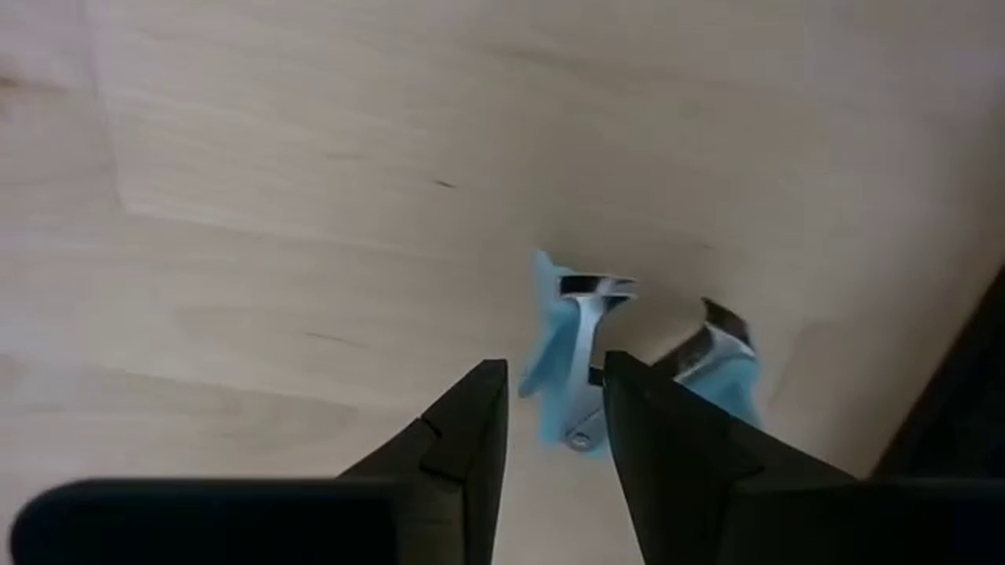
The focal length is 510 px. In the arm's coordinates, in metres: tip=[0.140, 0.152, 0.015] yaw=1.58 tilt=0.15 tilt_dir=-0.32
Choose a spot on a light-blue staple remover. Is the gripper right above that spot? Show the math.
Light-blue staple remover: pixel (569, 353)
Spot straight below the gripper: (552, 364)
Error right in the image ~ 0.003 m
Error up in the image ~ 0.004 m
Image right, in the arm's axes = (cos(yaw), sin(yaw)) = (cos(1.58), sin(1.58)) = (-0.009, 1.000)
Image up, in the arm's axes = (-sin(yaw), cos(yaw)) = (-1.000, -0.009)
Move = error right * image right + error up * image up = 0.003 * (-0.009, 1.000) + 0.004 * (-1.000, -0.009) = (-0.004, 0.003) m
Target = tip + move = (0.140, 0.152) + (-0.004, 0.003) = (0.136, 0.155) m
Distance to move = sqrt((-0.004)**2 + 0.003**2) = 0.005 m
Lined up (within 0.02 m)? 0.005 < 0.02, so yes
